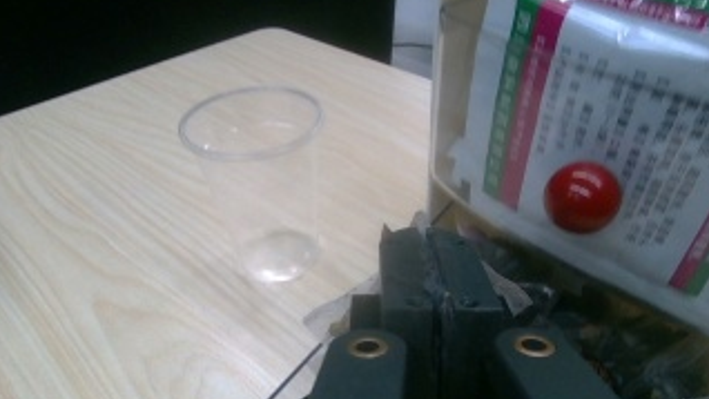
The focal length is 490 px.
- Does a 3 centimetres opening suffice to grasp the red ball near (583, 196) across its width? Return a boolean.
= true
